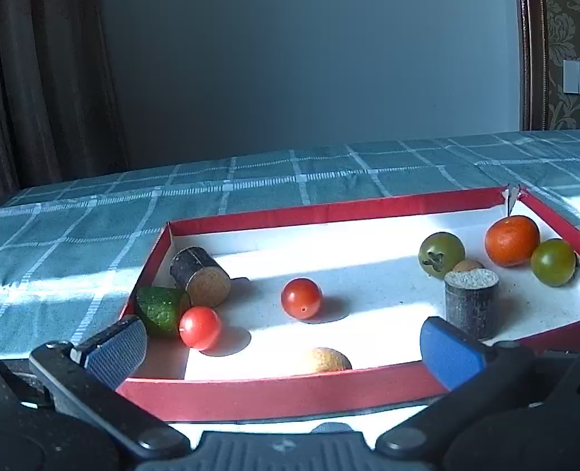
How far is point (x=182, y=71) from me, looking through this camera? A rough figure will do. 118 cm
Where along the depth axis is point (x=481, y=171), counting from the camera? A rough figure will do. 50 cm
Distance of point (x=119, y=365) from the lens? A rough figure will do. 12 cm
